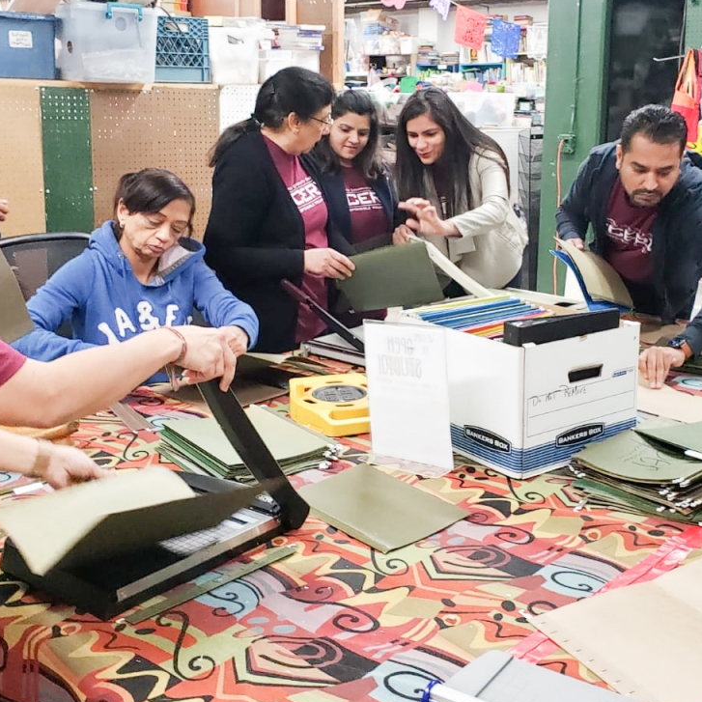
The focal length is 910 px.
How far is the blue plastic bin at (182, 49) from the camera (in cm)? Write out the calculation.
Endpoints: (182, 16), (182, 83)
Real size ~ 30.2 cm
Size in the image = 83 - 16 = 67 px
Distance from the camera = focal length * real size / size in the image = 910 * 30.2 / 67 = 410.2 cm
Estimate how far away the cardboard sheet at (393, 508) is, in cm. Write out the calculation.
Endpoints: (299, 489), (467, 513)
Real size ~ 26.0 cm
Size in the image = sqrt((467 - 299)**2 + (513 - 489)**2) = 170 px
Distance from the camera = focal length * real size / size in the image = 910 * 26.0 / 170 = 139.2 cm
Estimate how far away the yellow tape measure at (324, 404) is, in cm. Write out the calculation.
Endpoints: (289, 404), (368, 404)
Real size ~ 15.5 cm
Size in the image = 368 - 289 = 79 px
Distance from the camera = focal length * real size / size in the image = 910 * 15.5 / 79 = 178.5 cm
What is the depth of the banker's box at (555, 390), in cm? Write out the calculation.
Endpoints: (449, 400), (637, 400)
Real size ~ 32.3 cm
Size in the image = 637 - 449 = 188 px
Distance from the camera = focal length * real size / size in the image = 910 * 32.3 / 188 = 156.3 cm
